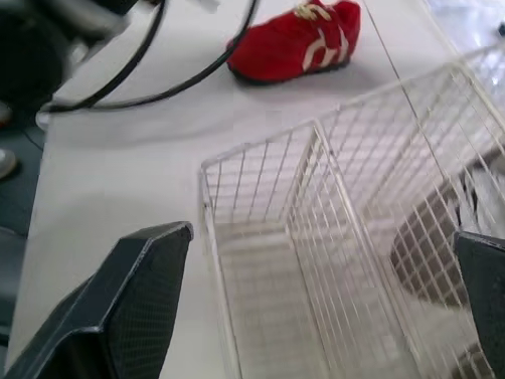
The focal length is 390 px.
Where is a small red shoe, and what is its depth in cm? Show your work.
Pixel: (312, 39)
Opposite edges: (288, 12), (302, 74)
Span in pixels = √((302 - 288)² + (74 - 12)²) = 64 px
Real span ≈ 6.1 cm
Depth = focal length · real span / span in pixels = 390 · 6.1 / 64 = 37.2 cm
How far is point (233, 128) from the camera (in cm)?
36.2
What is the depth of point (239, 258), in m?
0.294
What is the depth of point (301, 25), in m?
0.388
